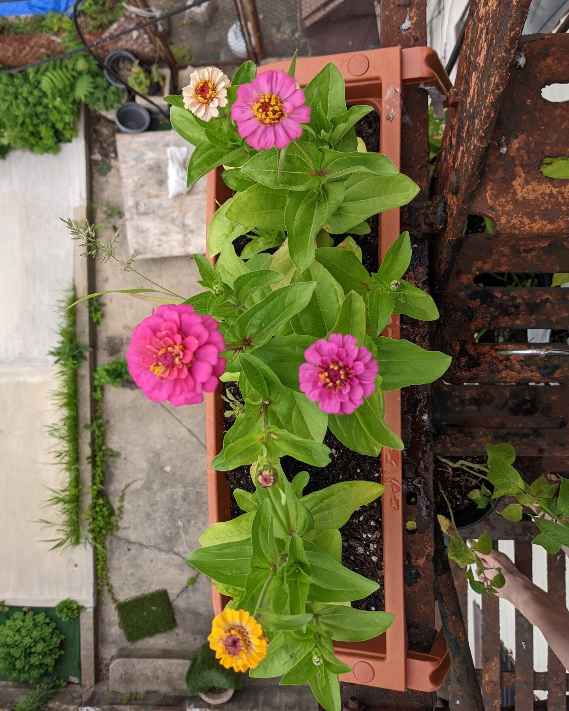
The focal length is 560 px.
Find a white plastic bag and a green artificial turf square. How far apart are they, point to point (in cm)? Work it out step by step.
White plastic bag: pixel (177, 170), depth ≈ 322.6 cm
Green artificial turf square: pixel (146, 615), depth ≈ 347.7 cm
Gap in the image plane ≈ 266.3 cm
Depth gap = 347.7 - 322.6 = 25.1 cm
Distance = √(gap in the image plane² + depth gap²) = √(266.3² + 25.1²) = 267.5 cm
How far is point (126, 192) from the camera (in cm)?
332.1
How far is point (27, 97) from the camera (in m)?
3.282
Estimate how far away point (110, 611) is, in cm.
351.2
